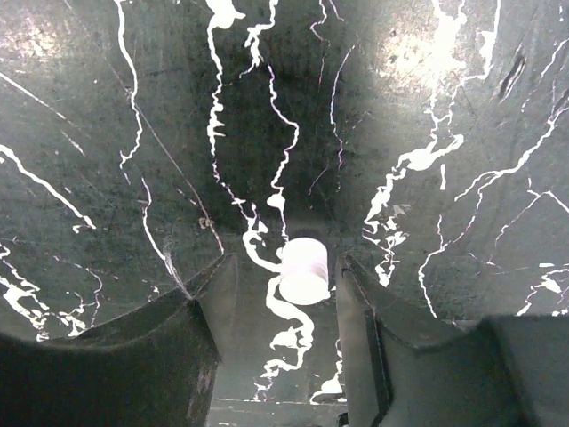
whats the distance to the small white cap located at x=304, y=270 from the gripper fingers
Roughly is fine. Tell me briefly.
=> About 1 cm.
